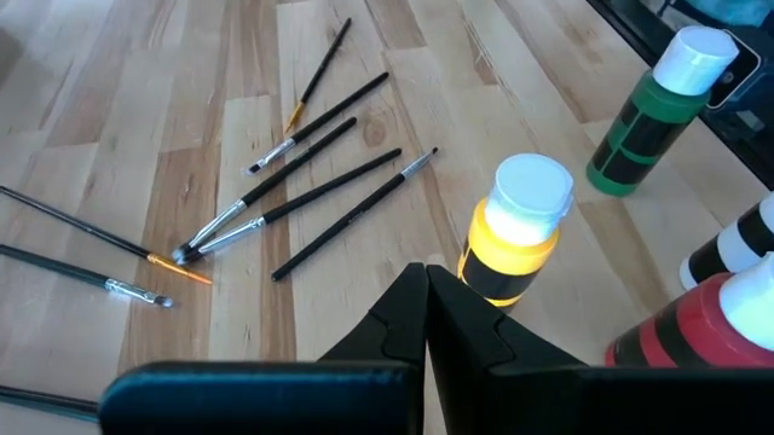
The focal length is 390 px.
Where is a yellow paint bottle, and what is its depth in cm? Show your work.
Location: (512, 241)
Edge pixels: (477, 205), (553, 249)
Span in pixels = sqrt((553 - 477)^2 + (249 - 205)^2) = 88 px
True span ≈ 3.2 cm
Depth = focal length * true span / span in pixels = 390 * 3.2 / 88 = 14.2 cm
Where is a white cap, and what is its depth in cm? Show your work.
Location: (703, 50)
Edge pixels: (671, 41), (716, 77)
Span in pixels = sqrt((716 - 671)^2 + (77 - 41)^2) = 58 px
True span ≈ 2.7 cm
Depth = focal length * true span / span in pixels = 390 * 2.7 / 58 = 18.2 cm
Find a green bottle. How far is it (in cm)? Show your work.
Location: (668, 100)
Edge pixels: (634, 89), (683, 128)
Span in pixels = sqrt((683 - 634)^2 + (128 - 89)^2) = 63 px
True span ≈ 3.2 cm
Depth = focal length * true span / span in pixels = 390 * 3.2 / 63 = 19.8 cm
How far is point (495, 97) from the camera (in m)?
0.31
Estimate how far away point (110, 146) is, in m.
0.28
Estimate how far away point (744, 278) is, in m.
0.12
